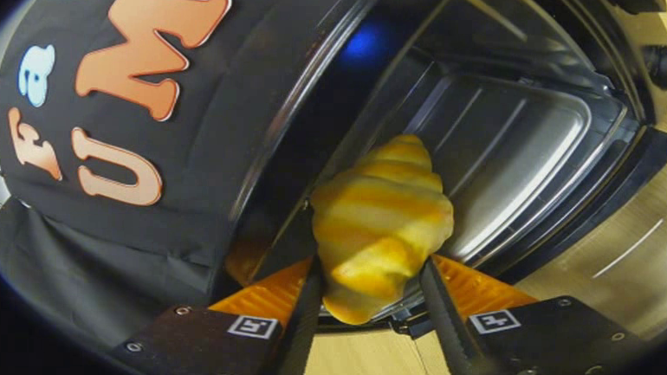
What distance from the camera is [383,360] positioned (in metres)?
0.278

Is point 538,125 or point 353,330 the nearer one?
point 538,125

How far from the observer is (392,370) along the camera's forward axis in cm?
25.8

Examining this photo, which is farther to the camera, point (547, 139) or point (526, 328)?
point (547, 139)

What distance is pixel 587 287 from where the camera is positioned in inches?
4.85

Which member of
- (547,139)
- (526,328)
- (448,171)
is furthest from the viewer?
(448,171)

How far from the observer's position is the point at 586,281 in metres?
0.126

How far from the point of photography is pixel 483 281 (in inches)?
3.76

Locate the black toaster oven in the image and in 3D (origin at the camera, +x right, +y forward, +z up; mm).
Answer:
(500, 91), at (114, 161, 75)

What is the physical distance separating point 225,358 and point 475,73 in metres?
0.248

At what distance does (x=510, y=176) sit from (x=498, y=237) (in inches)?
1.68

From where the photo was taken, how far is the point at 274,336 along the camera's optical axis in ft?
0.223

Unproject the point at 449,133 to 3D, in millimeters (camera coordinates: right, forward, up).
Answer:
(91, 207, 48)

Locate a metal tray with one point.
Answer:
(508, 143)

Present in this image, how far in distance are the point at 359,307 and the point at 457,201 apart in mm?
102

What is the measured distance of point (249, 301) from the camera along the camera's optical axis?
95 mm

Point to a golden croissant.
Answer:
[378,229]

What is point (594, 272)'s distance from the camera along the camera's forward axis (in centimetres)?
12.2

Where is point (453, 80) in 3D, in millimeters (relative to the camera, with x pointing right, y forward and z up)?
(105, 219, 109)

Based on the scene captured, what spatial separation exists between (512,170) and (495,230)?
1.66 inches

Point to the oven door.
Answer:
(586, 221)
